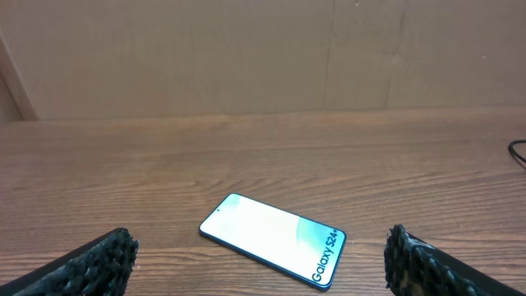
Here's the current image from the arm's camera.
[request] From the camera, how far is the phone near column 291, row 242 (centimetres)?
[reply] 28.2 centimetres
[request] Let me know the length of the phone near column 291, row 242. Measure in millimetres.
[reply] 151 millimetres
